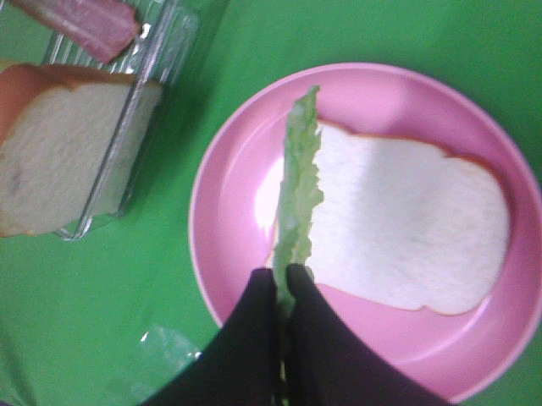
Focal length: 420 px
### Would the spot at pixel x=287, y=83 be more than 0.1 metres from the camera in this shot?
Yes.

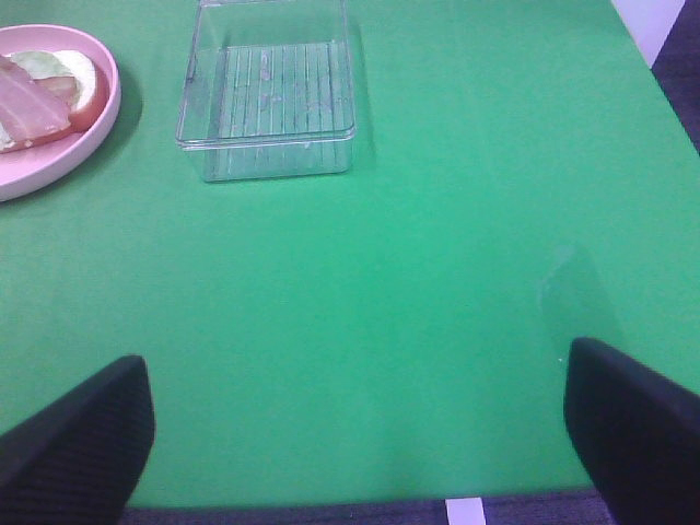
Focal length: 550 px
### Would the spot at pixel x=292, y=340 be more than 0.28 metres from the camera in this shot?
Yes.

